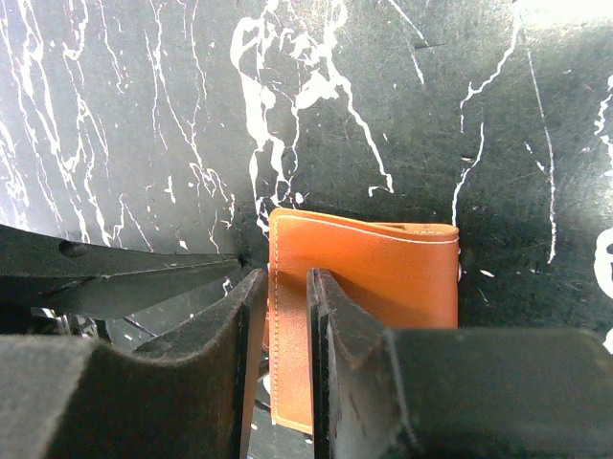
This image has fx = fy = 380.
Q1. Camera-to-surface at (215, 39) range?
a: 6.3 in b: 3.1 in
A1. a: 6.3 in

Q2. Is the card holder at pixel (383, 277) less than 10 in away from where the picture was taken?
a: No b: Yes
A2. b: Yes

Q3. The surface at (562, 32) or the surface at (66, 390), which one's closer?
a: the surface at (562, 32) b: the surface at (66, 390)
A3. b: the surface at (66, 390)

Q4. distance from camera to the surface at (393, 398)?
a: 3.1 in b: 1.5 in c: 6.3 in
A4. b: 1.5 in

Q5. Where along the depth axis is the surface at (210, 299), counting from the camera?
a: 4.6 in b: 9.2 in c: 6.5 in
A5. b: 9.2 in

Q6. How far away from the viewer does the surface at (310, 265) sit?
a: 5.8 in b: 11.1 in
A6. a: 5.8 in

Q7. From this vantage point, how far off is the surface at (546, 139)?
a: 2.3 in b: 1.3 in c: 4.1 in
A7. c: 4.1 in

